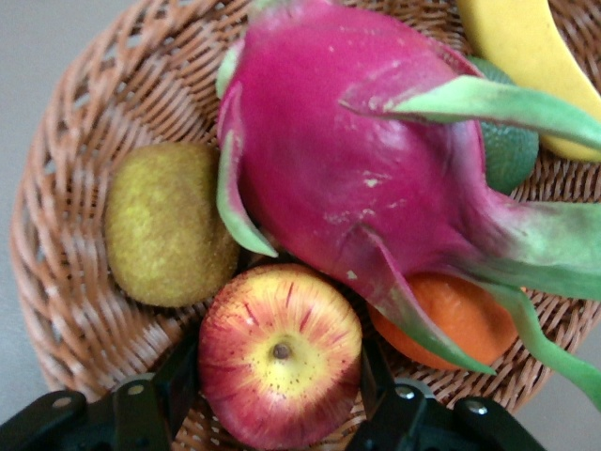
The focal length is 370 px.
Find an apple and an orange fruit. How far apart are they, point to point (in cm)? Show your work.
Apple: pixel (280, 342), depth ≈ 13.6 cm
Orange fruit: pixel (460, 307), depth ≈ 15.1 cm
Gap in the image plane ≈ 7.5 cm
Depth gap = 15.1 - 13.6 = 1.5 cm
Straight-line distance = √(gap in the image plane² + depth gap²) = √(7.5² + 1.5²) = 7.6 cm
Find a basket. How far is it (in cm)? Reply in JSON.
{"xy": [138, 88], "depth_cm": 14.8}
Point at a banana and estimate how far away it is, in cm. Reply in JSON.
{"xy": [512, 33], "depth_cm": 18.1}
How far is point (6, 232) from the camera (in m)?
0.175
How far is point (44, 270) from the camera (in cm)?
12.2
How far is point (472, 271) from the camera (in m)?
0.139
